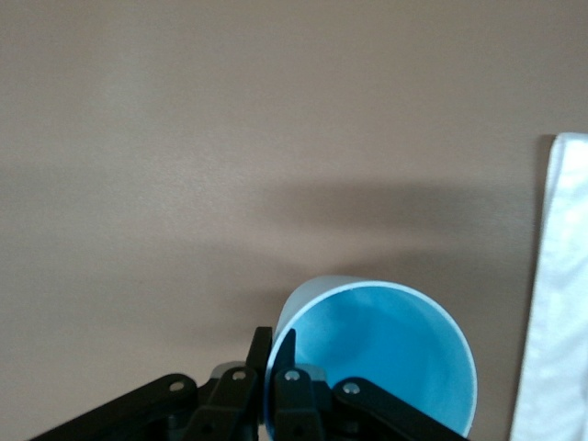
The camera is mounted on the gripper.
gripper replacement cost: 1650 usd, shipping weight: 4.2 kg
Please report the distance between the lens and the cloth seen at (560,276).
23.6 centimetres.
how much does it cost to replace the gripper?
it costs 1650 usd.
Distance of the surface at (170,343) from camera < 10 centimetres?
No.
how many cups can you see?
there's one cup.
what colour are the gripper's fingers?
they're black.
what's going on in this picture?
a black robot gripper is holding the rim of a cup that's blue inside, over a plain greyish-brown surface with a folded pale cloth off to the right.
